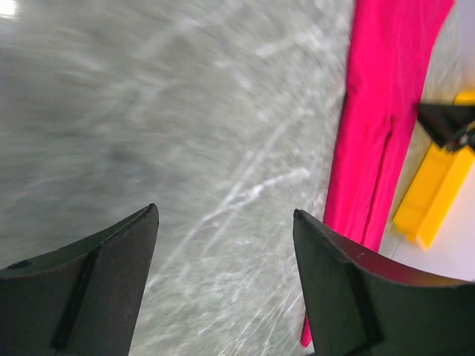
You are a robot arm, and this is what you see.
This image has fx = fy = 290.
Estimate how far from the lens the crimson cloth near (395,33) is. Use inches. Around 14.0 in
I need to center on the crimson cloth. Shift left or right? Right
